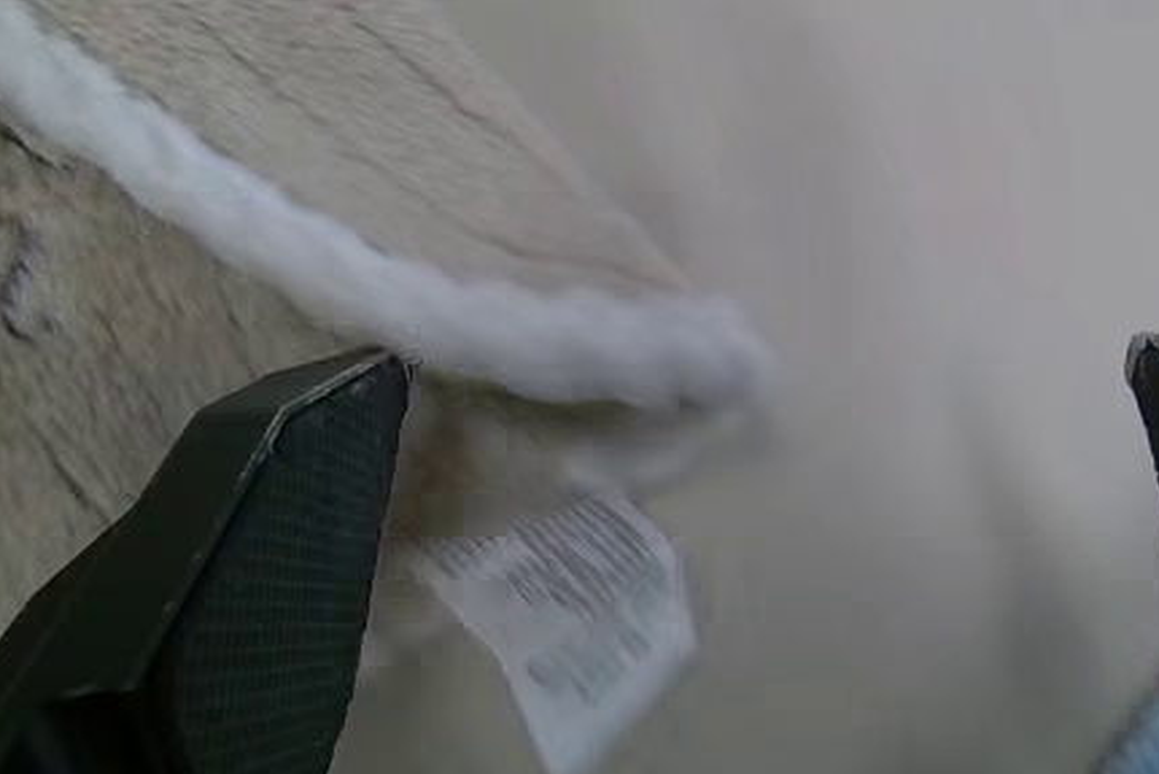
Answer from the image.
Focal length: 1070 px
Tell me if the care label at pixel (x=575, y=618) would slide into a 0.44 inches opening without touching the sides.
No
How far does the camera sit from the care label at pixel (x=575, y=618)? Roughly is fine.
It's about 5 inches away.
